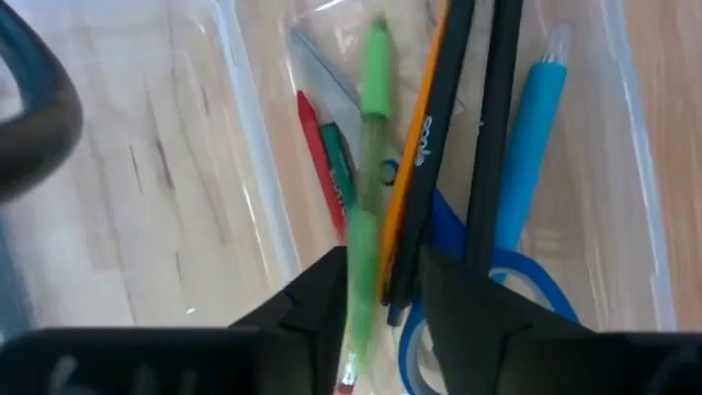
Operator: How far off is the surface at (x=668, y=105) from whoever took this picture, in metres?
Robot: approximately 0.130 metres
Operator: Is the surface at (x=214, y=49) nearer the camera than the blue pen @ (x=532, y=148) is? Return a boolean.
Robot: false
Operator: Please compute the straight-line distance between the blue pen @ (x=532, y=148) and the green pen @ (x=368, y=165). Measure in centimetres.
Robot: approximately 6.4 centimetres
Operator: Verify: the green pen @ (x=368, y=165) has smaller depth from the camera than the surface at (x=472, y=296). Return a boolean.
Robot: false
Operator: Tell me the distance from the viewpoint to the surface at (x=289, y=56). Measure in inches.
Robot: approximately 6.6 inches
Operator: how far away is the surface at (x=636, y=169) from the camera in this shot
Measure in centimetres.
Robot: approximately 13.5 centimetres
